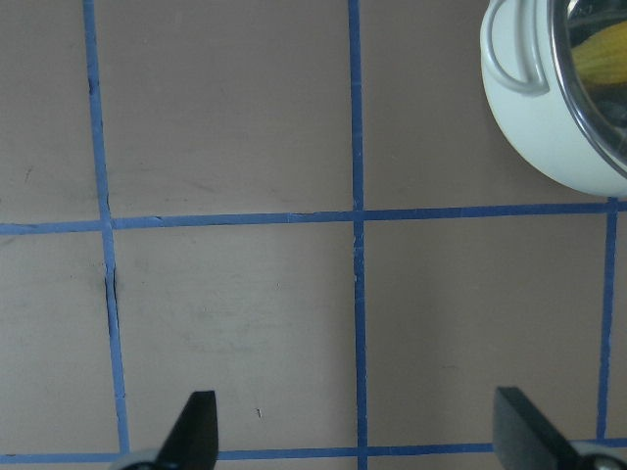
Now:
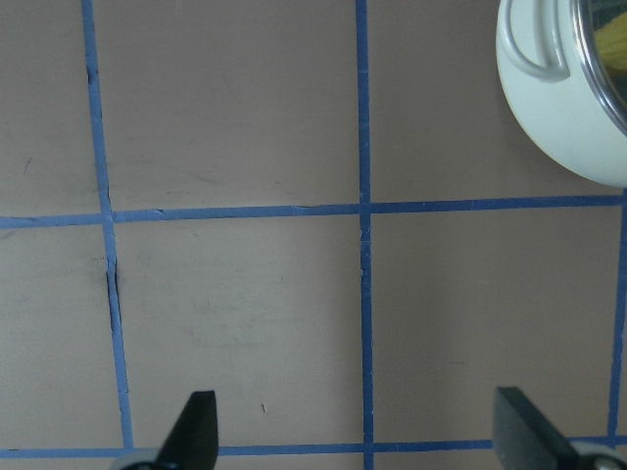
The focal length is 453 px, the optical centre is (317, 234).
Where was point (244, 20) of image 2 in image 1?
[241, 34]
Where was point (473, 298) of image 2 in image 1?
[464, 303]
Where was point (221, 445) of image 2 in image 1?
[220, 447]
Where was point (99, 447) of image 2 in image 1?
[96, 452]
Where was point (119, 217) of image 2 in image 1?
[118, 224]
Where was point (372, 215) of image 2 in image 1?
[365, 222]
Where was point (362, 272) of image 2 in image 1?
[356, 278]
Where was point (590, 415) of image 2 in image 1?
[578, 418]
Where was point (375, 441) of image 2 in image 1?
[369, 444]
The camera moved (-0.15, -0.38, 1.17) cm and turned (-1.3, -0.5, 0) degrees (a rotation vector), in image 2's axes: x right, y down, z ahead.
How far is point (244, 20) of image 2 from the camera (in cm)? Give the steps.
Same point in image 1: (241, 34)
Lens distortion: small
Without the rotation = (241, 34) rotated by (1.3, 0.5, 0) degrees = (244, 22)
Parallax in y = 22 - 20 = 2 px, too small to triangulate
Depth ≈ 39.7 cm
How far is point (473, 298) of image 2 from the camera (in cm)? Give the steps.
Same point in image 1: (464, 303)
Lens distortion: small
Without the rotation = (464, 303) rotated by (1.3, 0.5, 0) degrees = (468, 293)
Parallax in x = 468 - 473 = -5 px, too small to triangulate
Depth ≈ 42.8 cm
